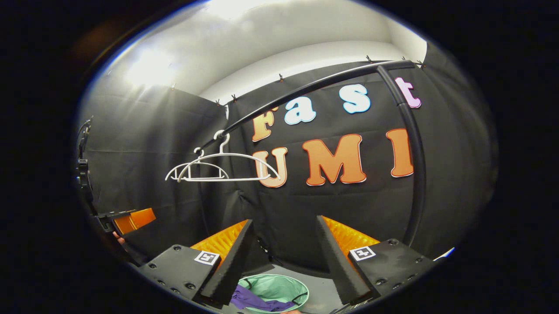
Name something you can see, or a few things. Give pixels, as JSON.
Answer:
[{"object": "hamper", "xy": [279, 288]}, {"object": "purple cloth", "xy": [253, 300]}]

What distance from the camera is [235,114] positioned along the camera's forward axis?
146.9 cm

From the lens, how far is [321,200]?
33.43 inches

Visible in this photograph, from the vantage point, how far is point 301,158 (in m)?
0.971

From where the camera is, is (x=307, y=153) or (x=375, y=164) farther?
(x=307, y=153)

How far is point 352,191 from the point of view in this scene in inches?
29.05

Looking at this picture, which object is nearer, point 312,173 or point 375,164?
point 375,164

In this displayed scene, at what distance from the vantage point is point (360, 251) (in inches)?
2.64

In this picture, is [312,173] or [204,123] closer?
[312,173]

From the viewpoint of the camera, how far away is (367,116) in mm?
723

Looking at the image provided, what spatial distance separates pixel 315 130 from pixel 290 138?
211 mm

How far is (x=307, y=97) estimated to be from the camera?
1.000 meters

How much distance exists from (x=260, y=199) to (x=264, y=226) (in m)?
0.302

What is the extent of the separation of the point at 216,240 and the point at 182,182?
106.2 cm

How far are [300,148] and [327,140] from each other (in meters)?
0.213

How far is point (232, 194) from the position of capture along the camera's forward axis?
124.8 centimetres

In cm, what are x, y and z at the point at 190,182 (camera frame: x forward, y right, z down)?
(94.1, -71.9, 20.0)

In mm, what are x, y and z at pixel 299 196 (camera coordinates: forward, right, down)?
(946, 133, 284)
